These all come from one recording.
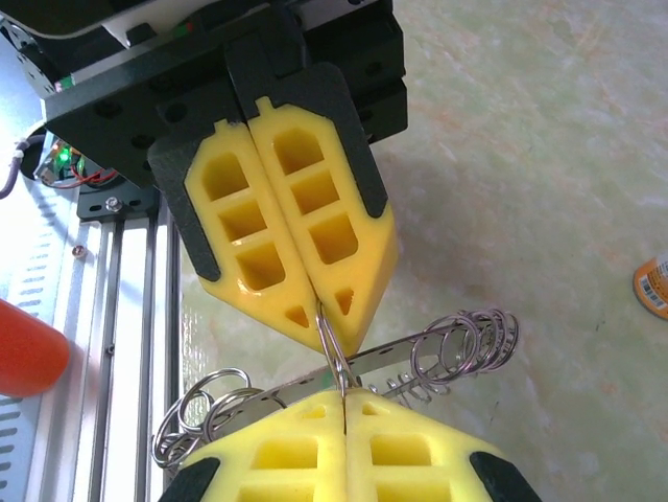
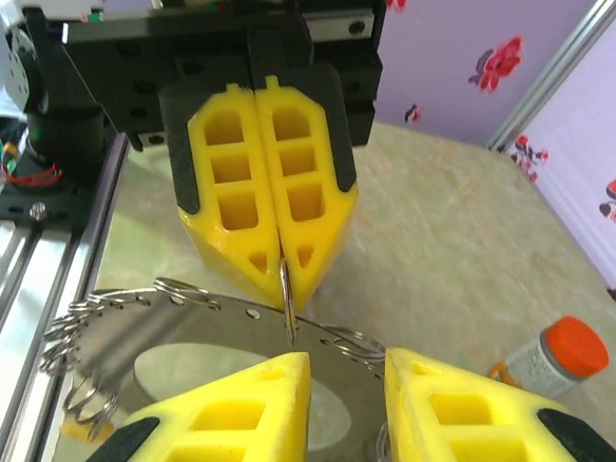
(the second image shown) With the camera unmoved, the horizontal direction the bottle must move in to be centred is left.
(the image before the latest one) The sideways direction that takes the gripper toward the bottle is left.
